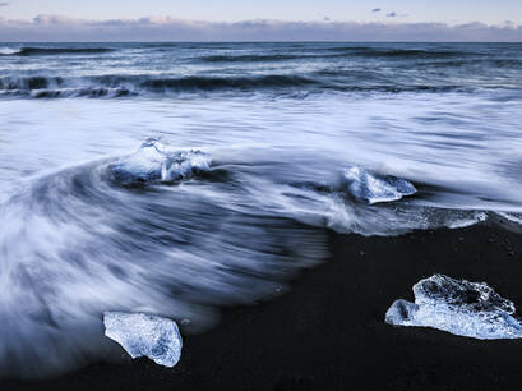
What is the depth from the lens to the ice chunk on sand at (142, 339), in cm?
154.7
